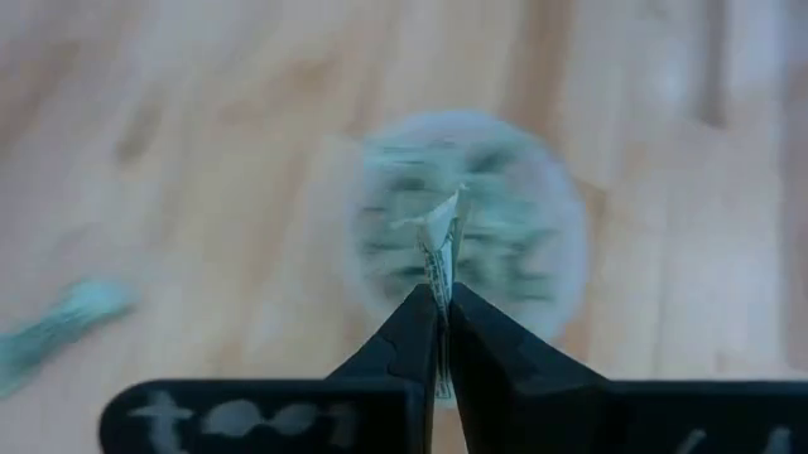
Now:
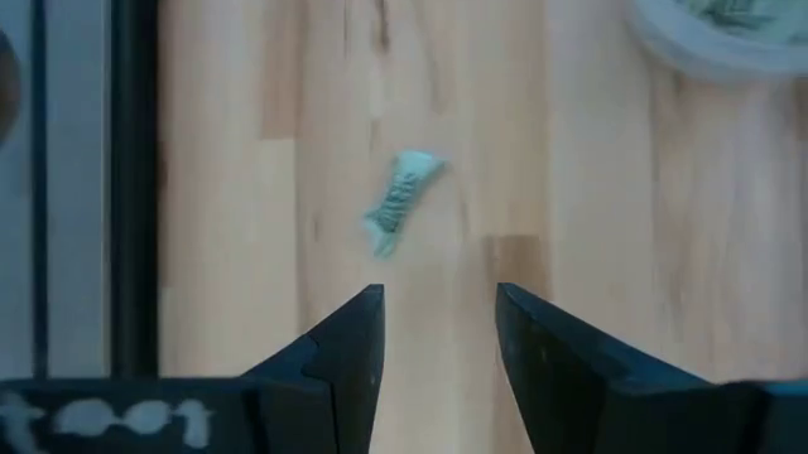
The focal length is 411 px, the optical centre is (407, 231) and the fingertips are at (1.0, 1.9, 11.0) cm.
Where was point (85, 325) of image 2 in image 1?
out of view
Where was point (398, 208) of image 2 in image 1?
[48, 341]
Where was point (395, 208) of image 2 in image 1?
[44, 341]
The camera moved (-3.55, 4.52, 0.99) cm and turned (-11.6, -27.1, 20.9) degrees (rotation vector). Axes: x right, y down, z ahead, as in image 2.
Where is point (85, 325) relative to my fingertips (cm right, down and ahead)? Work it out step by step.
In image 1: out of view, so can't triangulate
Depth by eye ≈ 23.9 cm
Right of the camera ≈ -19.0 cm
Down from the camera ≈ 5.6 cm
Offset = (right, down, depth) - fingertips = (-19.0, 5.6, 23.9) - (1.0, 1.9, 11.0) = (-20.0, 3.7, 12.9) cm
Between the fingers? no
